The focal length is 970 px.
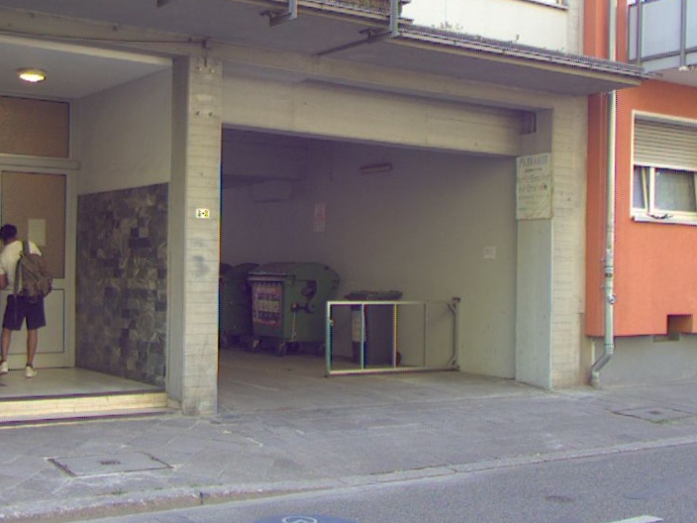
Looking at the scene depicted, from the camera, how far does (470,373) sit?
41.9 feet

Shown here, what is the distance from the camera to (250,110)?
10479 mm

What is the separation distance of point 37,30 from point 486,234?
23.5 ft

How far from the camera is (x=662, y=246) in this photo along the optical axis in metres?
13.9

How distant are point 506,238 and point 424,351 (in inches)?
84.3

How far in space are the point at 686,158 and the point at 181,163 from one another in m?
8.32

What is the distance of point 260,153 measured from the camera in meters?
16.2

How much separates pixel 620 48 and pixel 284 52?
522cm

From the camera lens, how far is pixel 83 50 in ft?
29.5

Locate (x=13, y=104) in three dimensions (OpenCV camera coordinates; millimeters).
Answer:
(-3821, -1733, 10706)

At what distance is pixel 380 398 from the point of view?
421 inches

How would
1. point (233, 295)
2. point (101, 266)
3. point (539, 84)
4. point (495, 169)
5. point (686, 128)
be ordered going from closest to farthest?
point (101, 266) → point (539, 84) → point (495, 169) → point (686, 128) → point (233, 295)

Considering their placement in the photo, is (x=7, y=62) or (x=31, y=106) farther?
(x=31, y=106)

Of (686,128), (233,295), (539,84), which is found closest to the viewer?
(539,84)

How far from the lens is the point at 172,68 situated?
9438 mm

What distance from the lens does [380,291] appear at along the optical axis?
574 inches

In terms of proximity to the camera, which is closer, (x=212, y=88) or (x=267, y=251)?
(x=212, y=88)

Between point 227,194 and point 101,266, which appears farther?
point 227,194

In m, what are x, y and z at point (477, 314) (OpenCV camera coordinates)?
(1.70, 0.69, 13.76)

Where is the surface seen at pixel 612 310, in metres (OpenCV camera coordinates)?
(3.30, 0.61, 13.28)

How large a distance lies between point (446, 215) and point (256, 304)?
3524mm

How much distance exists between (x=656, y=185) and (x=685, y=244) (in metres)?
0.87

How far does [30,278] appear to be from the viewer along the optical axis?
9750 mm
